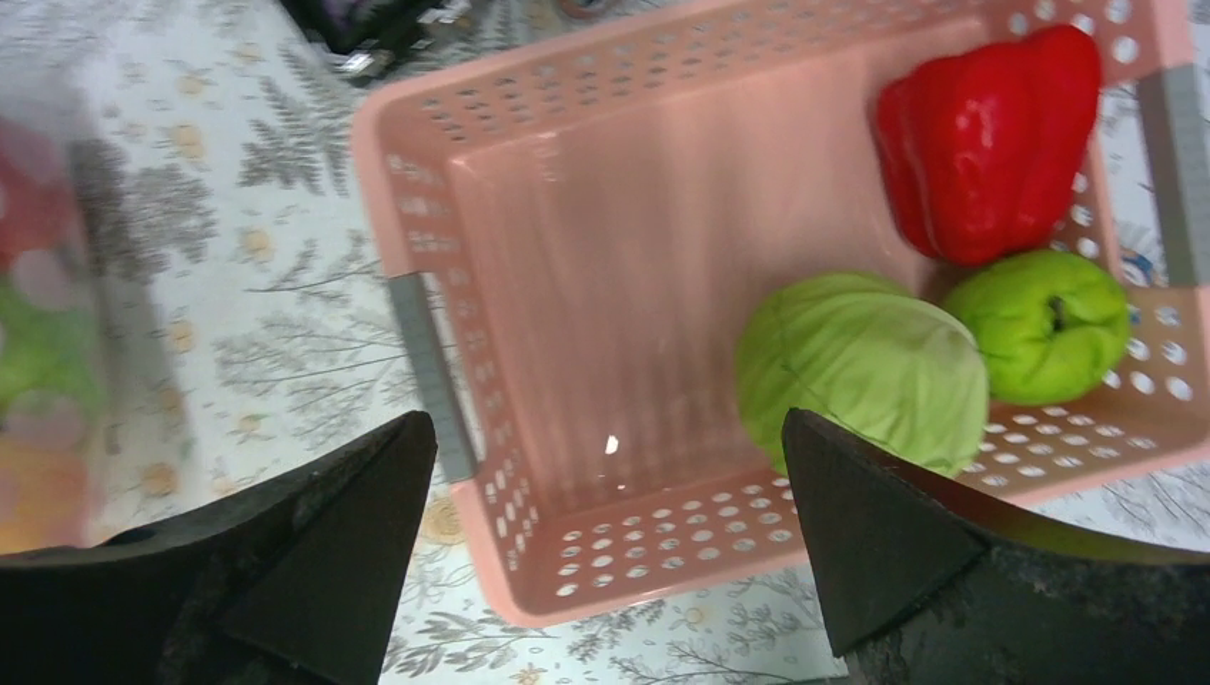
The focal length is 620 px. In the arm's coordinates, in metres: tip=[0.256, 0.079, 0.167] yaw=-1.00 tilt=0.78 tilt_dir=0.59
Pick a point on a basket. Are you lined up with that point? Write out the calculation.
Basket: pixel (619, 174)
Spot straight below the gripper: (618, 357)
Error right in the image ≈ 0.002 m
Error up in the image ≈ 0.089 m
Image right, in the arm's axes = (cos(yaw), sin(yaw)) = (cos(-1.00), sin(-1.00)) = (0.540, -0.841)
Image up, in the arm's axes = (-sin(yaw), cos(yaw)) = (0.841, 0.540)
Move = error right × image right + error up × image up = 0.002 × (0.540, -0.841) + 0.089 × (0.841, 0.540) = (0.076, 0.046) m
Goal = tip + move = (0.256, 0.079) + (0.076, 0.046) = (0.332, 0.125) m
Distance to move = √(0.076² + 0.046²) = 0.089 m
Lined up (within 0.02 m)? 0.089 ≥ 0.02, so no
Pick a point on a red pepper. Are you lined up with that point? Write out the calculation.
Red pepper: pixel (985, 120)
Spot straight below the gripper: (618, 357)
Error right in the image ≈ 0.141 m
Error up in the image ≈ 0.097 m
Image right, in the arm's axes = (cos(yaw), sin(yaw)) = (cos(-1.00), sin(-1.00)) = (0.540, -0.841)
Image up, in the arm's axes = (-sin(yaw), cos(yaw)) = (0.841, 0.540)
Move = error right × image right + error up × image up = 0.141 × (0.540, -0.841) + 0.097 × (0.841, 0.540) = (0.158, -0.066) m
Goal = tip + move = (0.256, 0.079) + (0.158, -0.066) = (0.414, 0.013) m
Distance to move = √(0.158² + (-0.066)²) = 0.171 m
Lined up (within 0.02 m)? 0.171 ≥ 0.02, so no
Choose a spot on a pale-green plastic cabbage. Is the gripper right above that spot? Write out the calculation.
Pale-green plastic cabbage: pixel (855, 353)
Spot straight below the gripper: (618, 357)
Error right in the image ≈ 0.087 m
Error up in the image ≈ 0.011 m
Image right, in the arm's axes = (cos(yaw), sin(yaw)) = (cos(-1.00), sin(-1.00)) = (0.540, -0.841)
Image up, in the arm's axes = (-sin(yaw), cos(yaw)) = (0.841, 0.540)
Move = error right × image right + error up × image up = 0.087 × (0.540, -0.841) + 0.011 × (0.841, 0.540) = (0.056, -0.067) m
Goal = tip + move = (0.256, 0.079) + (0.056, -0.067) = (0.312, 0.012) m
Distance to move = √(0.056² + (-0.067)²) = 0.087 m
Lined up (within 0.02 m)? 0.087 ≥ 0.02, so no
